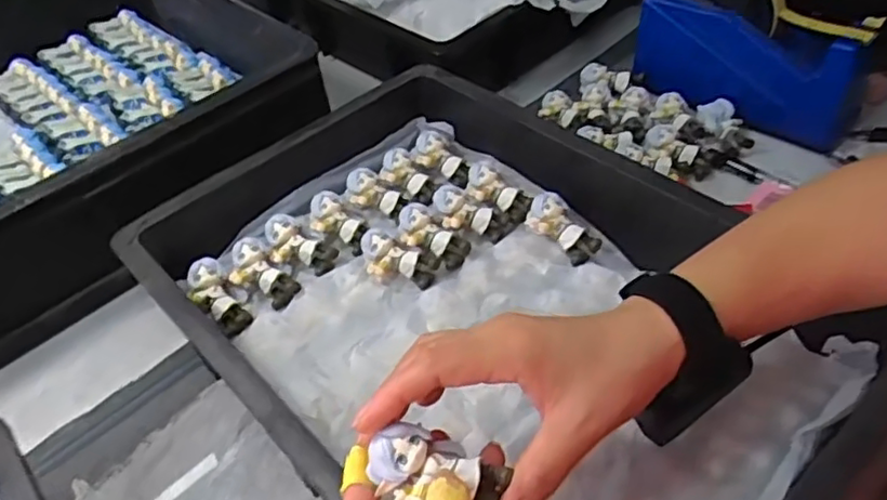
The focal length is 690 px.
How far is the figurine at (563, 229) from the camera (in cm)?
54.5
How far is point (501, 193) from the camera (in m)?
0.566
